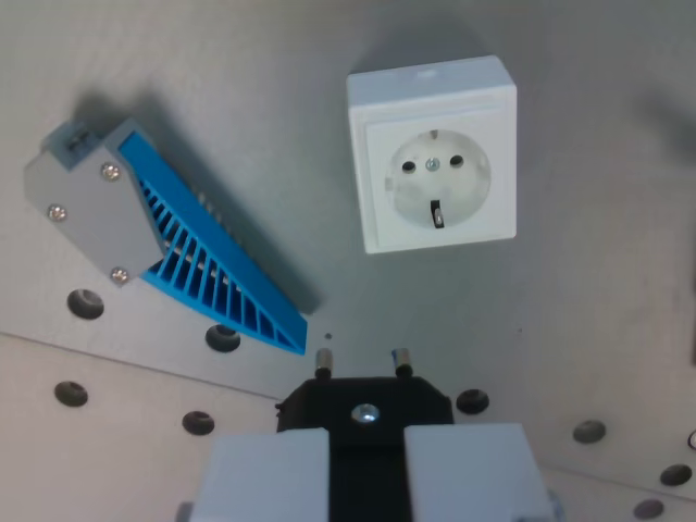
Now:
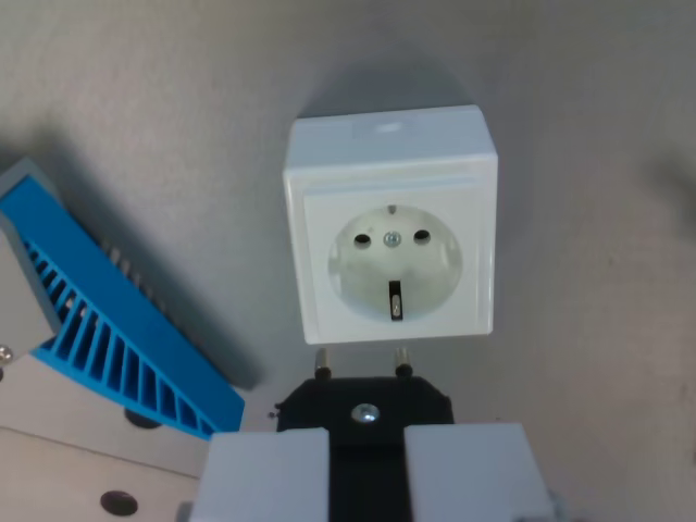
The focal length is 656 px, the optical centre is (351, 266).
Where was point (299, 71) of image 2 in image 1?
[351, 34]
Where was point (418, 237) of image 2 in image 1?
[453, 162]
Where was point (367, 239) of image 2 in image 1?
[412, 166]
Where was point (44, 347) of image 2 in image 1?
[152, 270]
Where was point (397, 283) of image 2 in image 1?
[437, 202]
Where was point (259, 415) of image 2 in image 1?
[319, 337]
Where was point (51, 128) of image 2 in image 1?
[151, 92]
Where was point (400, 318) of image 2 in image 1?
[442, 226]
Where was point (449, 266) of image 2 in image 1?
[480, 182]
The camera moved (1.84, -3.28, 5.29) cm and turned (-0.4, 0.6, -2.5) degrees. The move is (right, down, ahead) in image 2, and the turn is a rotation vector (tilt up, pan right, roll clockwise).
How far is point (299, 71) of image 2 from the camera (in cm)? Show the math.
In image 1: (351, 34)
Lens distortion: small
With the camera's turn undone = (351, 34) rotated by (0.4, -0.6, 2.5) degrees = (354, 29)
Parallax in x = 354 - 299 = 55 px
Pixels from centre = 354 - 351 = 3 px
Depth = (focal length × move right - pixels from centre × move ahead) / parallax = (656 × 1.84 - 3 × 5.29) / 55 = (1207.04 - 15.87) / 55 = 1191.17 / 55 = 21.7 cm
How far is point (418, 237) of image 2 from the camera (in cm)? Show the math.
In image 1: (453, 162)
Lens distortion: small
With the camera's turn undone = (453, 162) rotated by (0.4, -0.6, 2.5) degrees = (451, 162)
Parallax in y = 162 - 237 = -75 px
Pixels from centre = 162 - 266 = -104 px
Depth = (focal length × move down - pixels from centre × move ahead) / parallax = (656 × (-3.28) - (-104) × 5.29) / (-75) = (-2151.68 - (-550.16)) / (-75) = -1601.52 / (-75) = 21.4 cm
